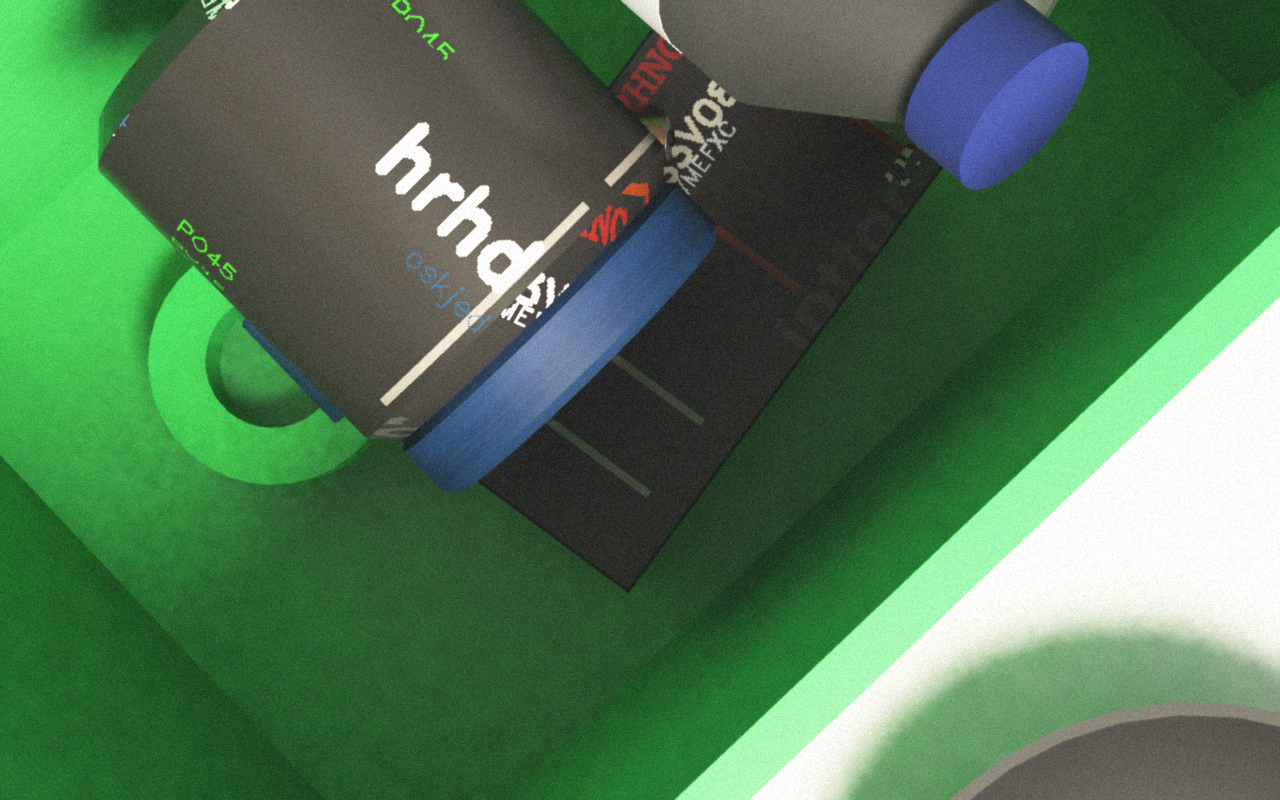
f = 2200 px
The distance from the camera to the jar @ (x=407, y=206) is 38.8 cm.
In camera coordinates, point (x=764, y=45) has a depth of 37.1 cm.
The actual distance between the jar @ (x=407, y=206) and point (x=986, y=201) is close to 20.3 cm.
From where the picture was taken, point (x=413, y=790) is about 54.4 cm away.
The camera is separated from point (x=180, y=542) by 54.4 cm.
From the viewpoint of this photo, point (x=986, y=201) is 54.5 cm away.
